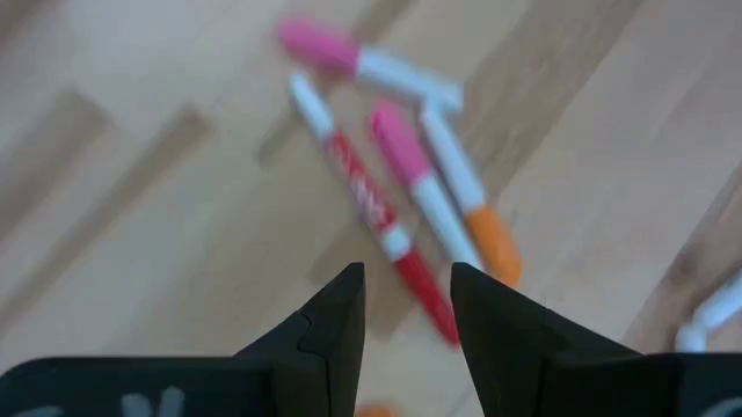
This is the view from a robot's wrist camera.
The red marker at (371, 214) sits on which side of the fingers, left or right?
Left.
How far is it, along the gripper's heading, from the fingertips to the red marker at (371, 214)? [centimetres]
6.1 cm.
